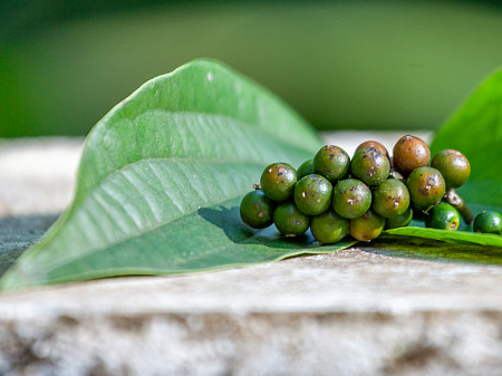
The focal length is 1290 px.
Please tell me the depth of the small berry sprig as seen from the camera.
approx. 20.1 cm
In this image, is pixel (93, 229) over 9 cm away from the camera? Return a boolean.
true
please estimate depth for the green leaf at (173, 184)
approx. 19.9 cm
